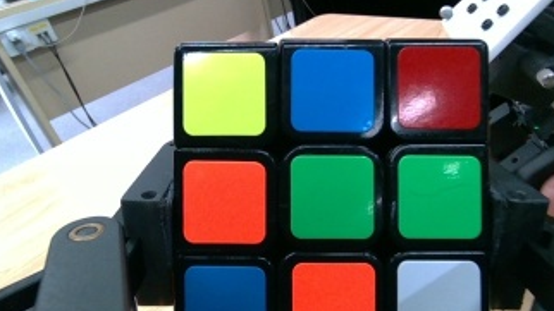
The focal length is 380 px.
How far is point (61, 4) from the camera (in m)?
1.330
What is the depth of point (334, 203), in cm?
7.2
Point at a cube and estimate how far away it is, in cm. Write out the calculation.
Location: (331, 195)
Edge pixels: (174, 196), (487, 196)
Size in pixels = 487 - 174 = 313 px
Physical size ~ 6.0 cm
Distance = focal length * physical size / size in pixels = 380 * 6.0 / 313 = 7.3 cm
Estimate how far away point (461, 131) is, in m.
0.072
